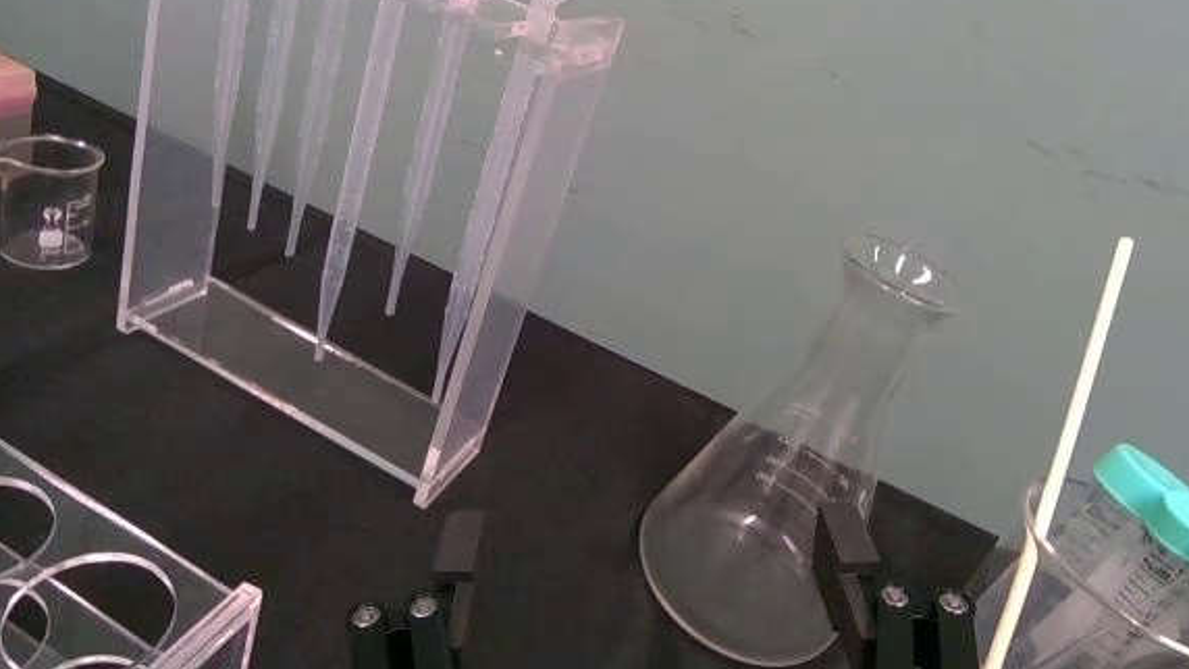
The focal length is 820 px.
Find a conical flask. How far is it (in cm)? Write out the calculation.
Position in the image: (730, 528)
Edges: (712, 648), (861, 240)
Span in pixels = √((861 - 712)² + (648 - 240)²) = 434 px
Real span ≈ 15.3 cm
Depth = focal length × real span / span in pixels = 820 × 15.3 / 434 = 28.9 cm
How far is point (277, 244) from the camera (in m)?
0.44
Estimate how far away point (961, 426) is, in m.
0.65
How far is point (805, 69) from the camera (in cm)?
61.2
